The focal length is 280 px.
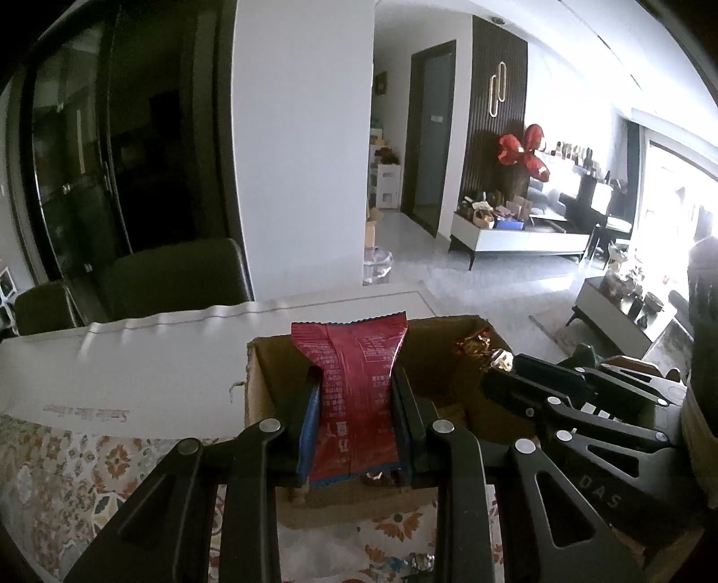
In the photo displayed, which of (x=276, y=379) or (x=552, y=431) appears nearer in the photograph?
(x=552, y=431)

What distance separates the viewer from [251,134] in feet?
3.043

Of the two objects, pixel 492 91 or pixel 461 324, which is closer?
pixel 461 324

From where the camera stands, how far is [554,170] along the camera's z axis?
211.3 cm

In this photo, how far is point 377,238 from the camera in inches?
104.20

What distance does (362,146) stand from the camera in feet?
3.591

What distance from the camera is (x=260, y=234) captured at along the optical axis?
47.59 inches

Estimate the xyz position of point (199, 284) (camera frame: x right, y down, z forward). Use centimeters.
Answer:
(-34.1, -4.5, 53.1)

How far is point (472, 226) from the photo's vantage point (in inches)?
79.57

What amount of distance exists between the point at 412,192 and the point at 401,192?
0.526 ft

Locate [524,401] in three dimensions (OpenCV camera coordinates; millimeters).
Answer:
(82, 47, 109)

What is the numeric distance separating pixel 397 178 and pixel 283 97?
258.1 cm

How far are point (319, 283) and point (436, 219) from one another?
70.53 inches

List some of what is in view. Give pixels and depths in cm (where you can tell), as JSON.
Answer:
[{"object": "tablecloth", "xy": [67, 471]}, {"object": "red snack packet", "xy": [354, 390], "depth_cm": 10.6}, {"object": "open brown cardboard box", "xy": [263, 381]}]

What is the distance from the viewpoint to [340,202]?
123.3 centimetres

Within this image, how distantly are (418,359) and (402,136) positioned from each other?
345.9cm

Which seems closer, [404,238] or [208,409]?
[208,409]

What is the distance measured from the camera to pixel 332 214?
4.124ft
